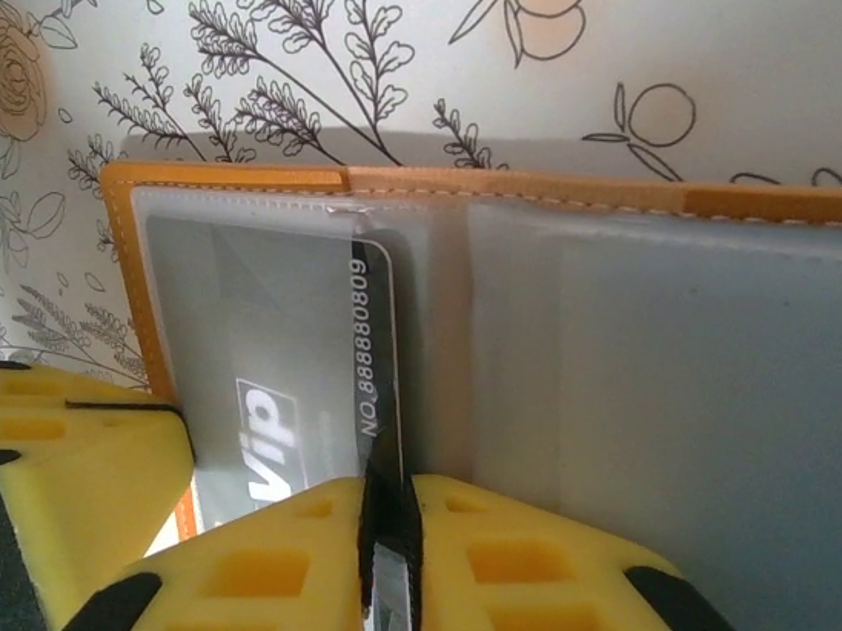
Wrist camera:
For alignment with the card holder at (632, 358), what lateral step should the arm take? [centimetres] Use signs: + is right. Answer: 2.7
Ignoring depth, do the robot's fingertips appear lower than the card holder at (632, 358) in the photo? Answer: yes
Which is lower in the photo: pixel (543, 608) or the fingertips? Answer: pixel (543, 608)
